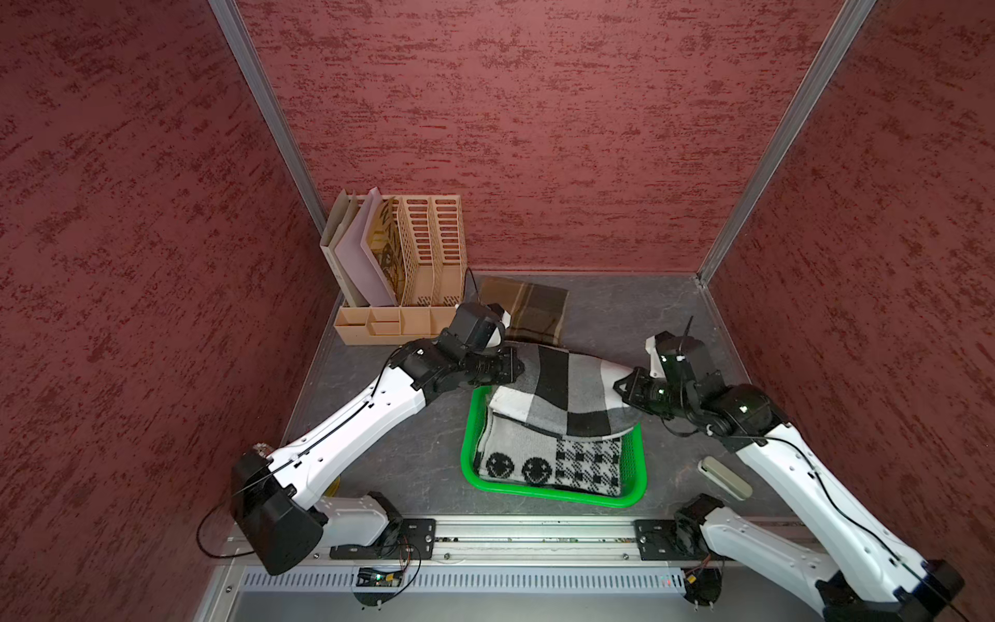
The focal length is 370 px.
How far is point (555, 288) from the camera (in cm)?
121.4
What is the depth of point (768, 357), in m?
0.983
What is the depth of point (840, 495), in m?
0.426
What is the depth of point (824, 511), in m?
0.420
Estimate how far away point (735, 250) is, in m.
1.121
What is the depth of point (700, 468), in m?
0.843
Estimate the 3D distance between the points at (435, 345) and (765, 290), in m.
0.896
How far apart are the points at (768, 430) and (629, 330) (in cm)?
63.9
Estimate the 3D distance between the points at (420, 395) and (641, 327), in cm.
79.6
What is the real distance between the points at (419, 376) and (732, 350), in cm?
99.7
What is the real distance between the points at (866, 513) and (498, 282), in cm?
94.1
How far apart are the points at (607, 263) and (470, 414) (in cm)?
70.3
